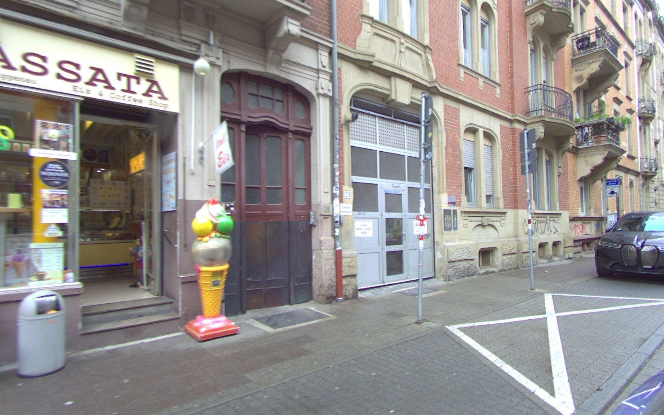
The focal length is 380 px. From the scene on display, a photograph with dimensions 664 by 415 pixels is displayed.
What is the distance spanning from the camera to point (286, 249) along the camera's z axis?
252 inches

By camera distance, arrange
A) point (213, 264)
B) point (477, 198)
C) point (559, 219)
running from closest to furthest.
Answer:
point (213, 264)
point (477, 198)
point (559, 219)

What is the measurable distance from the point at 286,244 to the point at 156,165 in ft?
7.57

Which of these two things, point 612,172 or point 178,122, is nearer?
point 178,122

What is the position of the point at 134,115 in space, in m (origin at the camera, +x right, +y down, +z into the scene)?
(-2.66, -1.19, 5.12)

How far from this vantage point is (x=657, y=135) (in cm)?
2641

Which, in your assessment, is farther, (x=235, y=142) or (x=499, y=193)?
(x=499, y=193)

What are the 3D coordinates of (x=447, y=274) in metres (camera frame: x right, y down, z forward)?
(2.70, 1.51, 9.03)

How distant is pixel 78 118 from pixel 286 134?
120 inches

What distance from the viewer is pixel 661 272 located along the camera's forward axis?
28.8 ft

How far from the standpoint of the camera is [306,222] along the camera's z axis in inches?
264

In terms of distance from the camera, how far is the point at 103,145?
29.2ft

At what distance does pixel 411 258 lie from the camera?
8.66 metres

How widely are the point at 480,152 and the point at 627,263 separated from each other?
4215mm

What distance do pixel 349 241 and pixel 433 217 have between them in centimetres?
307

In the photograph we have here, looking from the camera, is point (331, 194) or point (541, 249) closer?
point (331, 194)

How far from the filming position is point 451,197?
9429mm

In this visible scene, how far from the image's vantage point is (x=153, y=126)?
5.52m

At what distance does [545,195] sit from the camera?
13.2 m

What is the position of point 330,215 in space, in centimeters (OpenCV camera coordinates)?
(-3, 14, 676)

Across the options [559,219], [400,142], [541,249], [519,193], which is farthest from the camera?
[559,219]

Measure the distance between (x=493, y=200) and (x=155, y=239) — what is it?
30.7 feet

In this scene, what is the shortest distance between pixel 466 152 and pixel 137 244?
820cm
